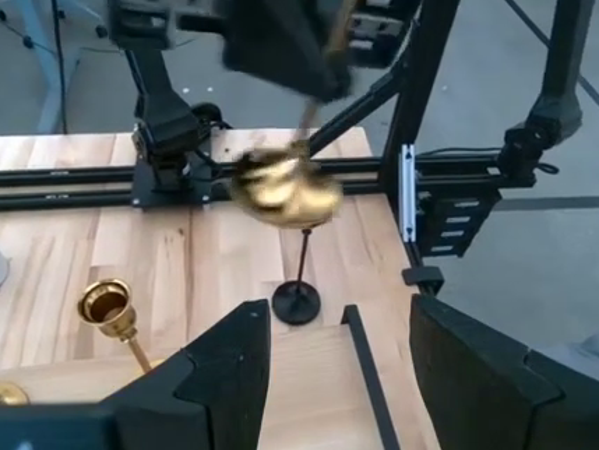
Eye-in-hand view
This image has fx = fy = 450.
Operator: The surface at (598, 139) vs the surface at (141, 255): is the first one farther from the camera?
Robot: Yes
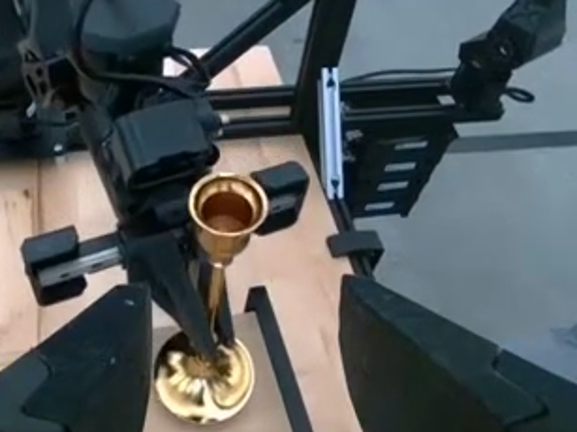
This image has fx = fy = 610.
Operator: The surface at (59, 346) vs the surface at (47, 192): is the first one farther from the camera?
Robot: No
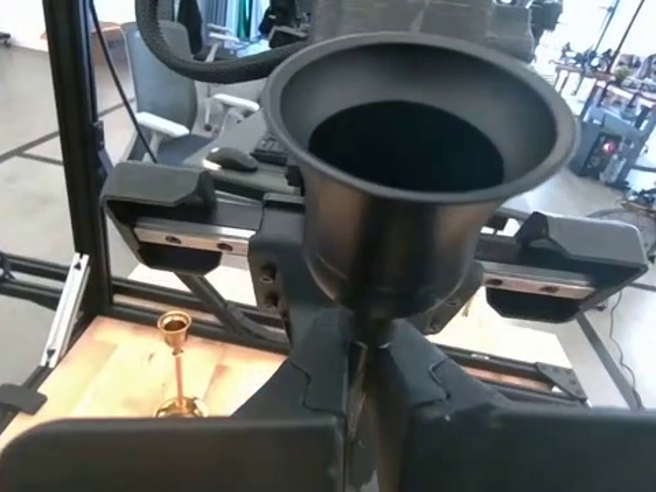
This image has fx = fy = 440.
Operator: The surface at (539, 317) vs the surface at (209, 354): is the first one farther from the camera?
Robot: No
